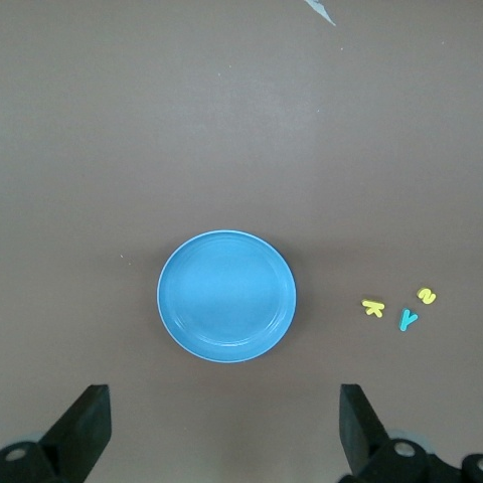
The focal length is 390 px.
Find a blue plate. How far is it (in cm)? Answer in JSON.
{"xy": [225, 284], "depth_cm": 57.5}
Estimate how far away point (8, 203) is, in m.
0.555
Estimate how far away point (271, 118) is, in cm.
53.4
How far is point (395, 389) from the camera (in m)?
0.614
